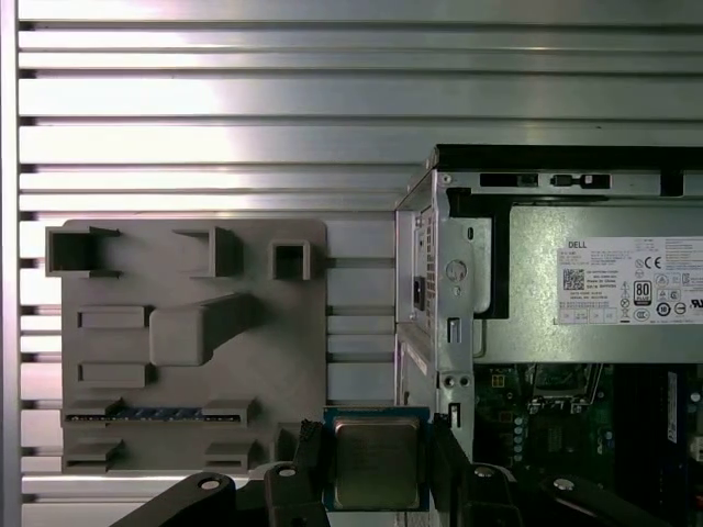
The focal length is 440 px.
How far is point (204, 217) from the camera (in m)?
0.363
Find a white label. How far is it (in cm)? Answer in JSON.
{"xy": [616, 280], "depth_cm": 20.8}
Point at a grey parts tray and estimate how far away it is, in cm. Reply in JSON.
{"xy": [193, 337], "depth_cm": 21.8}
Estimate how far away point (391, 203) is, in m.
0.365
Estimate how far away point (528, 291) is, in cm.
20.8
